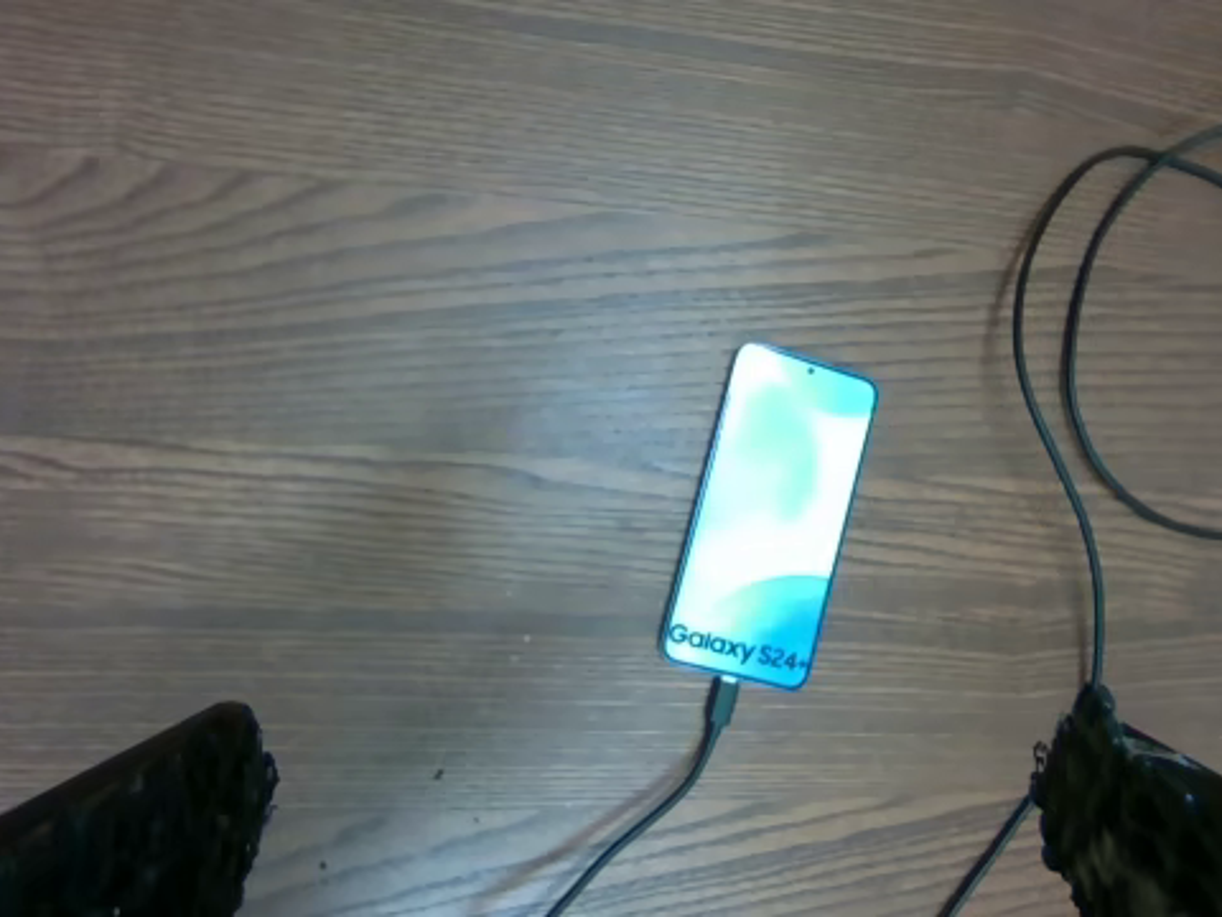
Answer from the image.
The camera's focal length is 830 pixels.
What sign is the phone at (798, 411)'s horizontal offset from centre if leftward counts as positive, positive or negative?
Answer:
negative
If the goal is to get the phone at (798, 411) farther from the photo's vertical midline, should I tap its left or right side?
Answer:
left
